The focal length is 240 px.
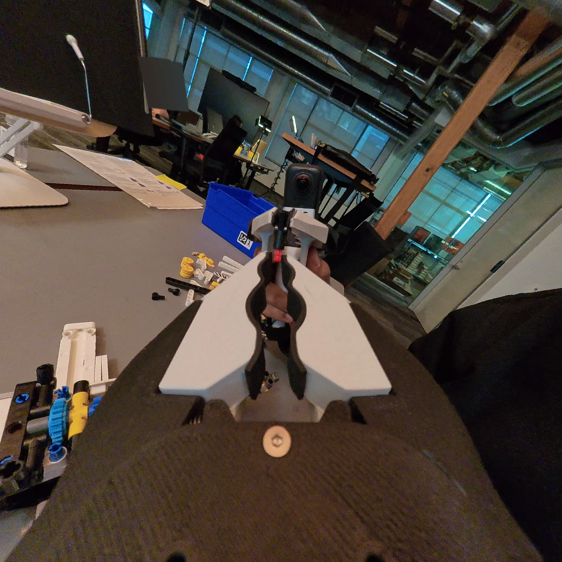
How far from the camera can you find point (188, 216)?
1.968 feet

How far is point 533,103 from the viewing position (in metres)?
2.484

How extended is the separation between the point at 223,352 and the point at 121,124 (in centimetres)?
47.9

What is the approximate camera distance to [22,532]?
0.126 metres

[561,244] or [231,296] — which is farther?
[561,244]

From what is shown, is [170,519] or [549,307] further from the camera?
[549,307]

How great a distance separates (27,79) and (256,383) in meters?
0.429

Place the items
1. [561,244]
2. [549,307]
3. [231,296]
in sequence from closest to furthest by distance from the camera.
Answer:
1. [231,296]
2. [549,307]
3. [561,244]

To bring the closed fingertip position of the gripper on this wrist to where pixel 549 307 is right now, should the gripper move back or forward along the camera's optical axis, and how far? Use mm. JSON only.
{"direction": "forward", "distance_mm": 96}

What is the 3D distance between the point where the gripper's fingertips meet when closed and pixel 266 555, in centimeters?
12.9

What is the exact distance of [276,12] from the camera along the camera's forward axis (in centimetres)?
394.5

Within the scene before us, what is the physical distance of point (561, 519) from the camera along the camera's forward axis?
0.158m

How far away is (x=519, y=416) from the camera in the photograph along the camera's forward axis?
209 millimetres

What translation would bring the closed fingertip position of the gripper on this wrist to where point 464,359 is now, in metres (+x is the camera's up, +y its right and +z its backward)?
(-0.110, 0.223, -0.134)

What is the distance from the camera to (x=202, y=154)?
2770 mm

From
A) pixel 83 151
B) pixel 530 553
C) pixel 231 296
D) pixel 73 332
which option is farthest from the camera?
pixel 83 151

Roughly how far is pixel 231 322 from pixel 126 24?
0.540m

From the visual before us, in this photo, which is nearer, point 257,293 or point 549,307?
point 257,293

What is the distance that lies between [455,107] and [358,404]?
4523 millimetres

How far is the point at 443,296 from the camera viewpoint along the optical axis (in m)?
3.389

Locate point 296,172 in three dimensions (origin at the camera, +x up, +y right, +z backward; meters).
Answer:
(0.125, 0.018, -0.273)

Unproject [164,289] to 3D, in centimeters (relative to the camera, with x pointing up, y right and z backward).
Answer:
(-1.2, -16.6, -33.5)

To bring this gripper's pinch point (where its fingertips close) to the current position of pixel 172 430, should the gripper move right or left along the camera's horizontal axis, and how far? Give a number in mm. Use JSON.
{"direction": "left", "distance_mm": 26}

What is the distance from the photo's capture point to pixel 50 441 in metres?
0.122

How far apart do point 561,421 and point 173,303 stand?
39.9 centimetres

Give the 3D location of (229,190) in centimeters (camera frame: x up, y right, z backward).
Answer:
(24.4, -13.7, -63.4)
